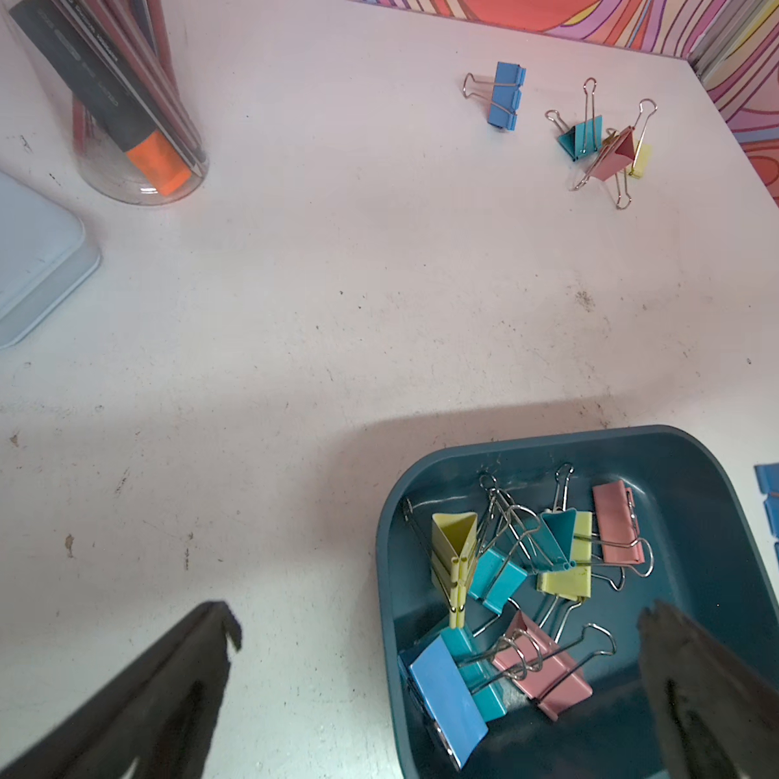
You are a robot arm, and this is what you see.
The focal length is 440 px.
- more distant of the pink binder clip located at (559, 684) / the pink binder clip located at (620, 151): the pink binder clip located at (620, 151)
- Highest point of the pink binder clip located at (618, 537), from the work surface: 1.7 inches
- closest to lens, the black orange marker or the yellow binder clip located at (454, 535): the yellow binder clip
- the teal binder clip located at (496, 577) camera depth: 10.4 inches
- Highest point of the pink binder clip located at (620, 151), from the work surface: 2.0 inches
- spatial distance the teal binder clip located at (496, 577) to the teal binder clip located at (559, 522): 1.9 inches
